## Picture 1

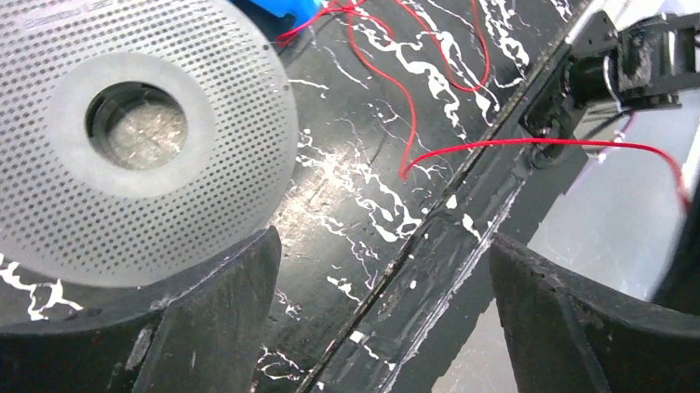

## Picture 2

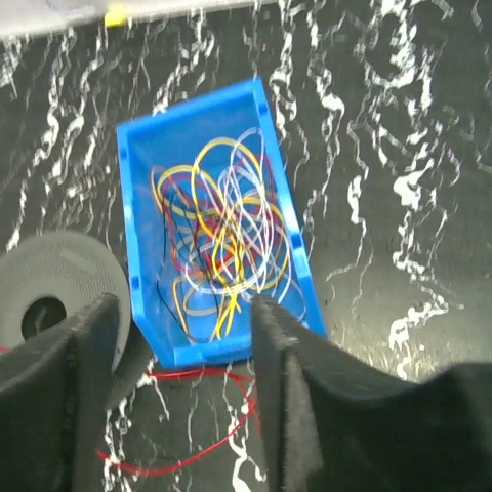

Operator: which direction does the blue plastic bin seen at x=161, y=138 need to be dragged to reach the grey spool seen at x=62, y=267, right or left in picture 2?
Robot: left
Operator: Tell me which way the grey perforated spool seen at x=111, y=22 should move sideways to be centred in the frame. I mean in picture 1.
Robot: right
